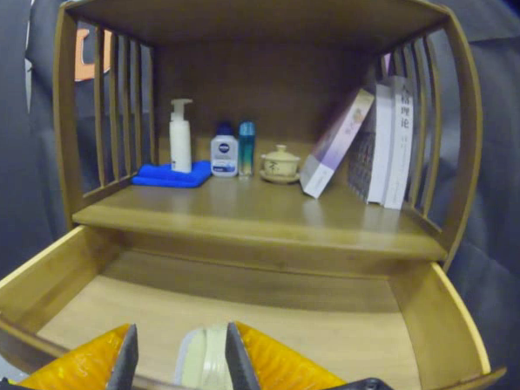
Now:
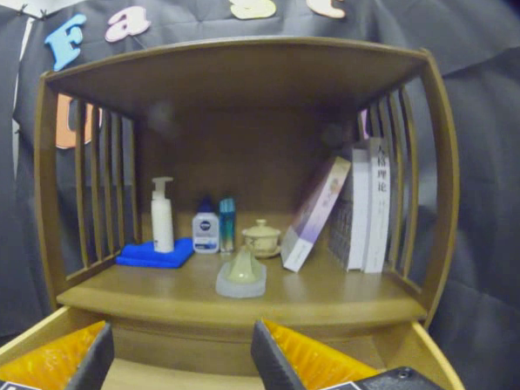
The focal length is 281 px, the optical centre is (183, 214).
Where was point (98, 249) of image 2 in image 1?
[116, 170]
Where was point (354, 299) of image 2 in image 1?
[373, 229]
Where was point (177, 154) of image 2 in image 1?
[196, 82]
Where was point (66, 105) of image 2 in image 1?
[83, 38]
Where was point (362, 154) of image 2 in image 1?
[386, 90]
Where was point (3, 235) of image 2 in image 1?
[18, 170]
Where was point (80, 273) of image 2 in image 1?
[97, 191]
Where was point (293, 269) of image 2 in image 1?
[313, 194]
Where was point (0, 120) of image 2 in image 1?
[13, 60]
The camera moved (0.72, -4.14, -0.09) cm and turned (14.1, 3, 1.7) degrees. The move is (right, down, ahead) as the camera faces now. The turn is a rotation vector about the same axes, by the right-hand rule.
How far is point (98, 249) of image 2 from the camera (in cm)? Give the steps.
Same point in image 1: (116, 170)
Lens distortion: too large to triangulate
Depth ≈ 51.7 cm
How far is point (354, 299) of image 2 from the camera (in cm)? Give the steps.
Same point in image 1: (373, 229)
Lens distortion: too large to triangulate
Depth ≈ 33.0 cm
